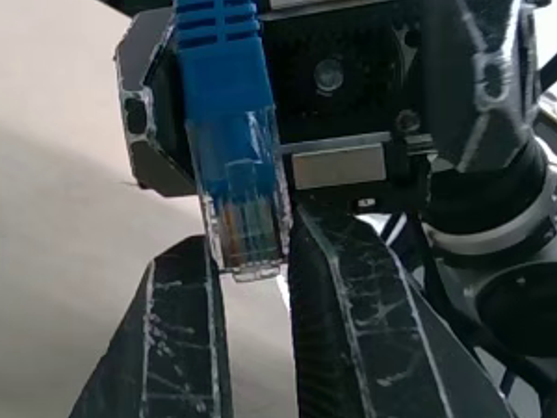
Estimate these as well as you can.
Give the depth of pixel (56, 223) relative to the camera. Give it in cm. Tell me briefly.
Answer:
Relative to the camera, pixel (56, 223) sits at a depth of 30.0 centimetres.
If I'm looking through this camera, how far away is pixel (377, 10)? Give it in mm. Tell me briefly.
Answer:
The camera sees pixel (377, 10) at a depth of 148 millimetres.
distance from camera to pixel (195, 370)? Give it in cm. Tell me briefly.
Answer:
Measured from the camera, pixel (195, 370) is 6.6 centimetres away.
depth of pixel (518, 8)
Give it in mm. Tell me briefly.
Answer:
Pixel (518, 8) appears at a camera distance of 125 millimetres.
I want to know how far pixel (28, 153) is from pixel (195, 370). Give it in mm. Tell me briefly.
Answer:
As the crow flies, pixel (28, 153) to pixel (195, 370) is 292 millimetres.
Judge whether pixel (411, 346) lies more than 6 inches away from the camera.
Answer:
no
